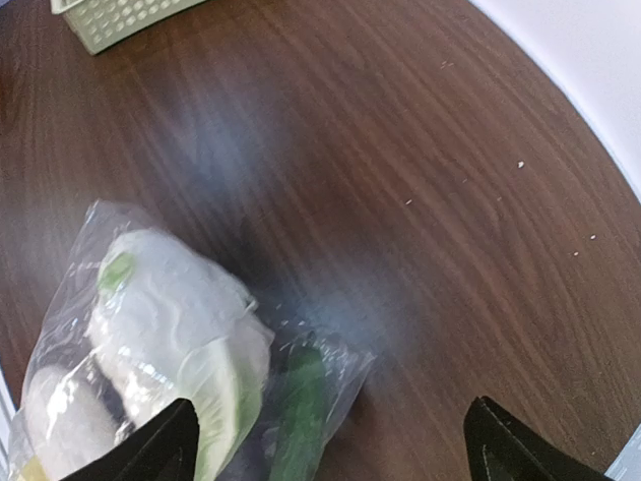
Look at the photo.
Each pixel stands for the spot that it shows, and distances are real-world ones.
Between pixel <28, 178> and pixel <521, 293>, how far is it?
Straight line: 19.4 inches.
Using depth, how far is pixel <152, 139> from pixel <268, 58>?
approx 5.7 inches
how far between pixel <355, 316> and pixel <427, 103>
The distance is about 8.7 inches.
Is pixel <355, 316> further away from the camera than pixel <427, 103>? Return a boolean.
False
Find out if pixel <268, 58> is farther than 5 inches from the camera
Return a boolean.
True
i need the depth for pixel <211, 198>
10.7 inches from the camera.
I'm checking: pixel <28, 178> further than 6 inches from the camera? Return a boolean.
True
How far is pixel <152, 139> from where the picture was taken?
The camera is 11.3 inches from pixel <152, 139>.
